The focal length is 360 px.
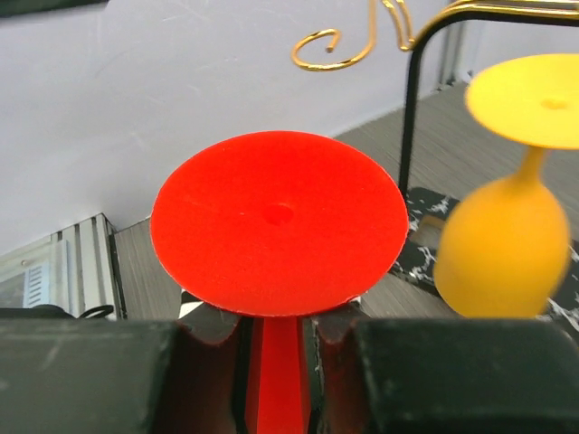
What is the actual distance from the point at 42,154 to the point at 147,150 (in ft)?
0.477

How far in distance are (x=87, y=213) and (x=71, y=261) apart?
94 mm

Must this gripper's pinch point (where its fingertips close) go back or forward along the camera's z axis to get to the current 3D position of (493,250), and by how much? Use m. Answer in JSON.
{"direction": "forward", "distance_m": 0.070}

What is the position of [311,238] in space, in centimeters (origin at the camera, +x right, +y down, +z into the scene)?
(0.7, 0.5, 9.8)

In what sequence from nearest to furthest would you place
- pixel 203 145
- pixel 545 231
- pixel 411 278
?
pixel 545 231 < pixel 411 278 < pixel 203 145

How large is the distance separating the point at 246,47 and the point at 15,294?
1.657ft

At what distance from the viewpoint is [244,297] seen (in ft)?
0.284

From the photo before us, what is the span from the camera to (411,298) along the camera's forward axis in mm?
413

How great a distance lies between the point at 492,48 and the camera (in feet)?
2.064

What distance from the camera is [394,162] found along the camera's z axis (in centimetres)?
56.9

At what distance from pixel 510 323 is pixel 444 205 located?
1.565ft

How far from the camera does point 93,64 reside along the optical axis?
0.467m

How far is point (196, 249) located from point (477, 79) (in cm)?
17.3

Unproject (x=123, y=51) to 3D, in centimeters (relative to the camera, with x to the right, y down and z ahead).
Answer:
(-21.6, -22.8, 47.1)

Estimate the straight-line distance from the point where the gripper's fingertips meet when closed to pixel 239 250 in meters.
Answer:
0.055

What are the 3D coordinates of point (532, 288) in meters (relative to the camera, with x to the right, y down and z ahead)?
(0.159, 0.044, 0.226)

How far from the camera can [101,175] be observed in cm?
57.0

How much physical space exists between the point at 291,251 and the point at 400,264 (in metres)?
0.359

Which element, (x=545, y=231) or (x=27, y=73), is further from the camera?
(x=27, y=73)

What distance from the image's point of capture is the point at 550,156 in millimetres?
519

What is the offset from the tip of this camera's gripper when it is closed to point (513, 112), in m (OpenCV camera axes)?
(0.109, -0.068, 0.014)

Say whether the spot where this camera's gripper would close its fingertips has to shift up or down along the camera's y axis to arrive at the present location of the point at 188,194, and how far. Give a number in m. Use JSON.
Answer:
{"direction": "up", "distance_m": 0.026}

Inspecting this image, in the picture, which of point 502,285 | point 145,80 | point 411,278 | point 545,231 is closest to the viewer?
point 545,231

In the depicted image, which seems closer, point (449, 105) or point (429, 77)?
point (449, 105)

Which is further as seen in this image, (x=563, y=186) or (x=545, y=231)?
(x=563, y=186)

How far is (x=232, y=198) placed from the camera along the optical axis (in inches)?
4.30

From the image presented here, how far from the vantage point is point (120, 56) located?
0.474 meters
